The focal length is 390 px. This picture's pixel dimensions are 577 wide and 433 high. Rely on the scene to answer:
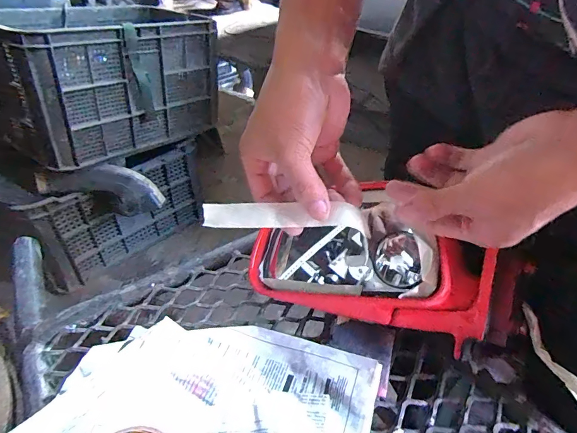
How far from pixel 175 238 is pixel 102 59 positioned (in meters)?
0.64

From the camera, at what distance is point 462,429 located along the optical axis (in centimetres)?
32.4

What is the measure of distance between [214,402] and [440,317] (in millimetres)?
212

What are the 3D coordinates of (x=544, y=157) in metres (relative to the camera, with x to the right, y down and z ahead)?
(0.138, -0.032, 0.208)

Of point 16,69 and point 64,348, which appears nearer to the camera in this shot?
point 64,348

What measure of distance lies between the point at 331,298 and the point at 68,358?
27.2 centimetres

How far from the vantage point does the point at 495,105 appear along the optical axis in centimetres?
30.1

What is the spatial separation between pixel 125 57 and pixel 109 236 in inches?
20.08

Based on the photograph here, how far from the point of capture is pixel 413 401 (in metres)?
0.34

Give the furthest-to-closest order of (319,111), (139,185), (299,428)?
(139,185), (299,428), (319,111)

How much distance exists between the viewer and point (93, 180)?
100.8 cm

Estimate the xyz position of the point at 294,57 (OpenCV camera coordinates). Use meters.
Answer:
(0.004, -0.102, 0.248)

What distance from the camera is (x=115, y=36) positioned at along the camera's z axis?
35.02 inches

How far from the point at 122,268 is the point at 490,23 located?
1.19 m

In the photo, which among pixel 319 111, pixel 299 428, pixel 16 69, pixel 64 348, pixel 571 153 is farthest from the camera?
pixel 16 69

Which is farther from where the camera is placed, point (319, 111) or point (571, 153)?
point (319, 111)

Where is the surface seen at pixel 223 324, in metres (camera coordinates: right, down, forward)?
(-0.070, 0.115, 0.412)

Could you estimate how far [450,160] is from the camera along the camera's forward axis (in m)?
0.28

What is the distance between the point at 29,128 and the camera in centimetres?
82.7

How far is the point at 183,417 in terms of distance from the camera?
330mm

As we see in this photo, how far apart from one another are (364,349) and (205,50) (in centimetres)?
98.9

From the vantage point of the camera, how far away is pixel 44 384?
36.9 cm

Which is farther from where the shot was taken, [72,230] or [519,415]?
[72,230]
